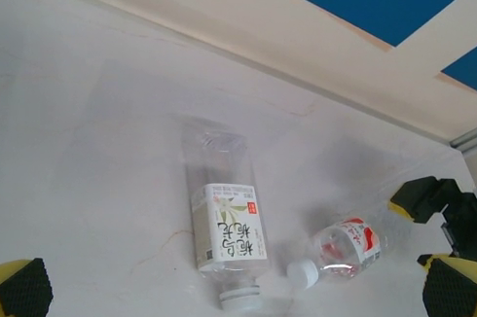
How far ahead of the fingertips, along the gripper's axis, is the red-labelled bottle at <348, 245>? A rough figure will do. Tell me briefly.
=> Roughly 0.27 m.
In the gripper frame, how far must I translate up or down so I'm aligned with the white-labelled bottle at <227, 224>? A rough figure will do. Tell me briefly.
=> Shift 0.17 m down.
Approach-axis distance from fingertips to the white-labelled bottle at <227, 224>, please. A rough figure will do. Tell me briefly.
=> Something like 0.24 m.
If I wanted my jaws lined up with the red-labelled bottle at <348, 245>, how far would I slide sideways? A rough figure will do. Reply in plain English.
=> 0.14 m right to line up with the red-labelled bottle at <348, 245>.
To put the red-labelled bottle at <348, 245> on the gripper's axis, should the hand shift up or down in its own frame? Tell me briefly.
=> Shift down.
